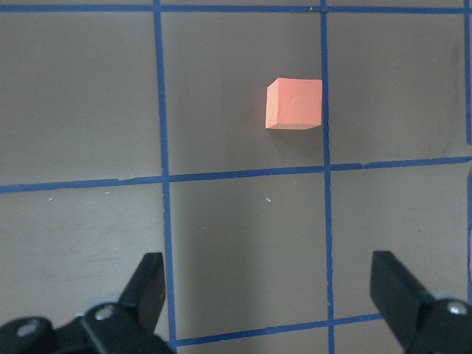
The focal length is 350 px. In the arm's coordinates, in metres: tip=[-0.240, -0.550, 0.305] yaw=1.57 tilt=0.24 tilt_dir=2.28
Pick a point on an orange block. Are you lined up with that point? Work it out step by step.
Orange block: pixel (293, 99)
Spot straight below the gripper: (212, 191)
Error right in the picture ≈ 0.102 m
Error up in the picture ≈ 0.122 m
Picture right, in the arm's axes = (cos(yaw), sin(yaw)) = (cos(1.57), sin(1.57)) = (0.001, 1.000)
Picture up, in the arm's axes = (-sin(yaw), cos(yaw)) = (-1.000, 0.001)
Move = error right × picture right + error up × picture up = 0.102 × (0.001, 1.000) + 0.122 × (-1.000, 0.001) = (-0.122, 0.102) m
Goal = tip + move = (-0.240, -0.550) + (-0.122, 0.102) = (-0.362, -0.448) m
Length of the move = √((-0.122)² + 0.102²) = 0.159 m
Lined up (within 0.02 m)? 0.159 ≥ 0.02, so no
